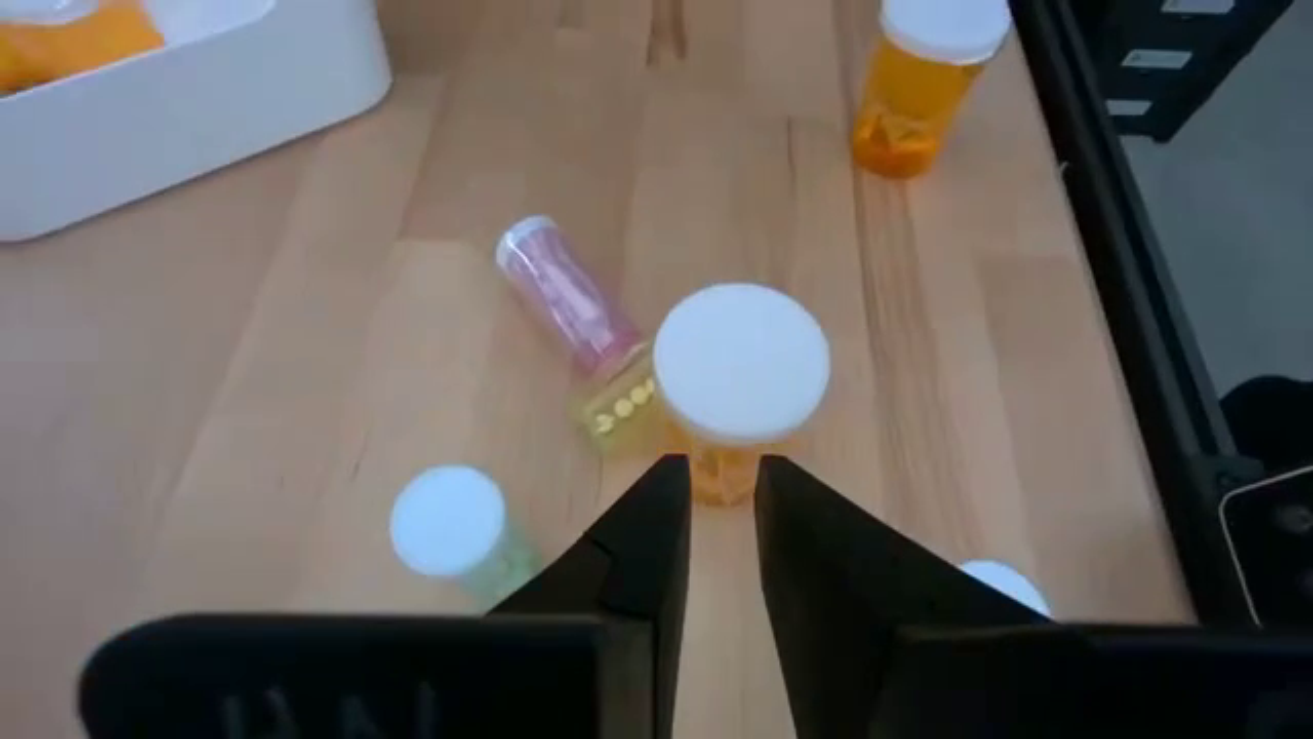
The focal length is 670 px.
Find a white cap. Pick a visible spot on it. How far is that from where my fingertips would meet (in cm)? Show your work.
Where the fingertips would meet: at (724, 492), depth: about 11.0 cm
White cap: at (741, 347), depth: about 17.0 cm
Ahead = object depth - fingertip depth = 17.0 - 11.0 = 6.0 cm
Right of the fingertips: about 1.0 cm
Down from the fingertips: about -2.6 cm
Total distance = sqrt(ahead^2 + right^2 + down^2) = sqrt(6.0^2 + 1.0^2 + (-2.6)^2) = 6.6 cm
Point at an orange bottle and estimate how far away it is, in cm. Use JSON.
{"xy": [940, 33], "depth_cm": 23.4}
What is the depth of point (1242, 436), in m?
0.230
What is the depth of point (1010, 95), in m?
0.319
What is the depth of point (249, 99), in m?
0.269
